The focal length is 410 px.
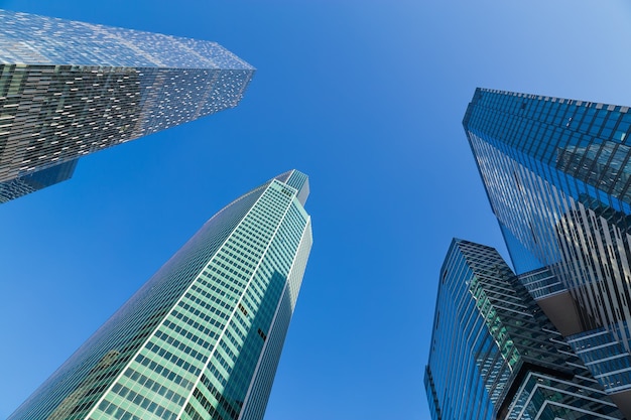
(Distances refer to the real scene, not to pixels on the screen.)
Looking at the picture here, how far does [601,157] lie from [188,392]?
76388mm

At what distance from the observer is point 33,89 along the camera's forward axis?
254 feet

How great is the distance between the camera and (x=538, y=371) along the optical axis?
64.6m

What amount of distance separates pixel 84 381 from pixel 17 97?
54650 mm

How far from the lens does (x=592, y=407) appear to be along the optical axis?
5559 centimetres

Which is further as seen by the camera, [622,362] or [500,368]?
[500,368]

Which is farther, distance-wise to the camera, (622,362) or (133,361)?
(133,361)

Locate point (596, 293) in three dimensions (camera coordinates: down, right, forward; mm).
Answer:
(13741, 46106, 66938)

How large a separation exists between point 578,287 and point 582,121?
1178 inches

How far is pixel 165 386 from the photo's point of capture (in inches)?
2822

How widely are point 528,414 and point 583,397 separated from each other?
7702 mm

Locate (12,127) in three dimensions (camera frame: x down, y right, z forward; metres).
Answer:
(-15.82, -57.97, 78.00)

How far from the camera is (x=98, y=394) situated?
67.3 m

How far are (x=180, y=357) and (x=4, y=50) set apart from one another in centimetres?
6303

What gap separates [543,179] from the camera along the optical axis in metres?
79.4

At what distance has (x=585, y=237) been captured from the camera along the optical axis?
65.6 meters

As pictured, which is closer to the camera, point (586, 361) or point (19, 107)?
point (586, 361)

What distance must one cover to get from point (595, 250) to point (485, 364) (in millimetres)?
28740

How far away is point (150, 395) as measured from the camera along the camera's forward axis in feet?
226

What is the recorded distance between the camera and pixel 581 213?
64875mm

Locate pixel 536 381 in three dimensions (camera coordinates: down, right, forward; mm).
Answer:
(25411, 32810, 60438)
